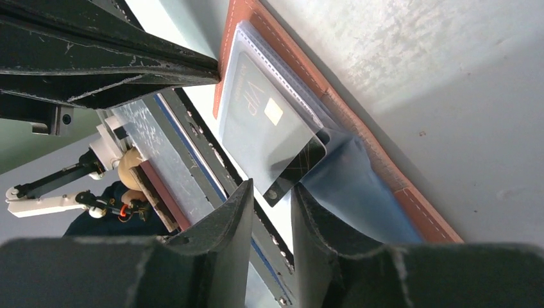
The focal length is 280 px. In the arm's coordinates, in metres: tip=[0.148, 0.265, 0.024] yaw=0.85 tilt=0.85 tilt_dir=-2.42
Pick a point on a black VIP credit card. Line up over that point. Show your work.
Black VIP credit card: at (274, 147)
Going straight down, the gripper lands at: (272, 184)
Gap right in the picture: about 0.000 m
Gap up in the picture: about 0.027 m
Picture right, in the arm's axes = (cos(yaw), sin(yaw)) = (cos(0.85), sin(0.85)) = (0.660, 0.751)
Picture up, in the arm's axes = (-sin(yaw), cos(yaw)) = (-0.751, 0.660)
Move = gap right * picture right + gap up * picture up = 0.000 * (0.660, 0.751) + 0.027 * (-0.751, 0.660) = (-0.020, 0.018) m
New position = tip + move = (0.148, 0.265) + (-0.020, 0.018) = (0.128, 0.283) m
Distance to move = sqrt((-0.020)^2 + 0.018^2) = 0.027 m
Already lined up (within 0.02 m)? 0.027 >= 0.02, so no
